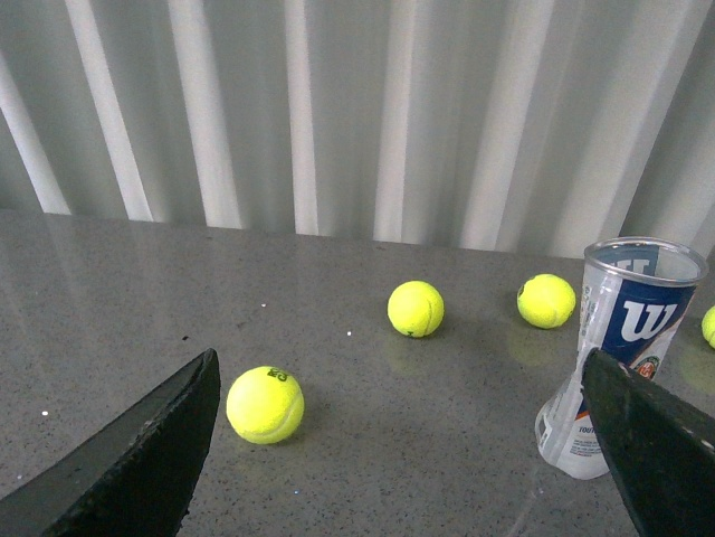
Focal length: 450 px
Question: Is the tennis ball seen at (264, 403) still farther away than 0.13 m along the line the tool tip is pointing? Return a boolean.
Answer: True

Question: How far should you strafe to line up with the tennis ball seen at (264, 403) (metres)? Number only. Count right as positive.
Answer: -0.085

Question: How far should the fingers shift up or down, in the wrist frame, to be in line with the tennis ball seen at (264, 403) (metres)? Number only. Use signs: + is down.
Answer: 0.207

